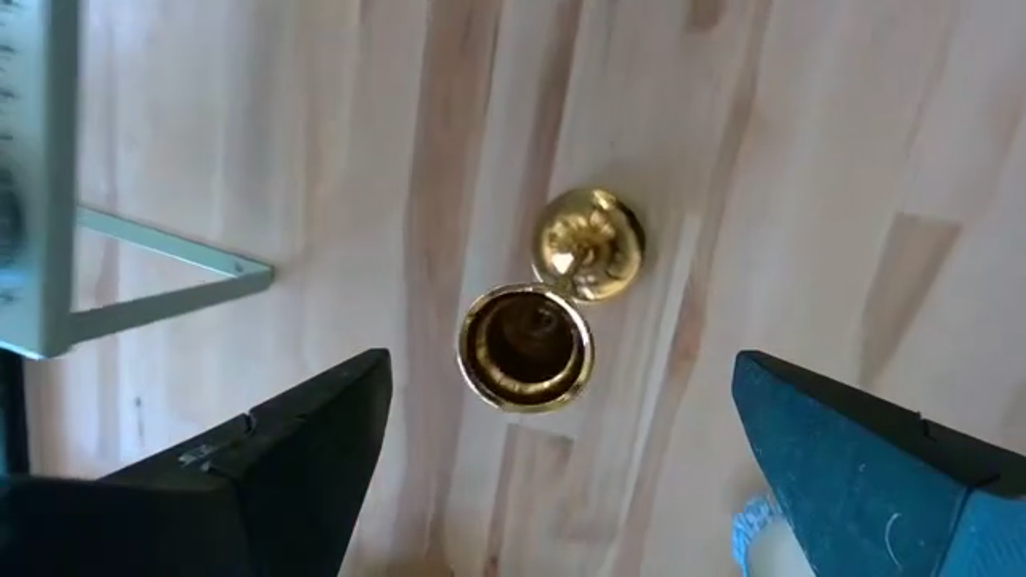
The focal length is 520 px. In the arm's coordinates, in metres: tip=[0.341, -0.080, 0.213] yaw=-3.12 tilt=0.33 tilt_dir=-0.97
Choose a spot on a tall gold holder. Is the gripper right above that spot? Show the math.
Tall gold holder: at (525, 347)
Spot straight below the gripper: (571, 364)
Gap right in the image ≈ -0.012 m
Gap up in the image ≈ 0.004 m
Image right, in the arm's axes = (cos(yaw), sin(yaw)) = (cos(-3.12), sin(-3.12)) = (-1.000, -0.022)
Image up, in the arm's axes = (-sin(yaw), cos(yaw)) = (0.022, -1.000)
Move = gap right × image right + gap up × image up = -0.012 × (-1.000, -0.022) + 0.004 × (0.022, -1.000) = (0.012, -0.004) m
New position = tip + move = (0.341, -0.080) + (0.012, -0.004) = (0.353, -0.084) m
Distance to move = √(0.012² + (-0.004)²) = 0.013 m
Lined up (within 0.02 m)? 0.013 < 0.02, so yes
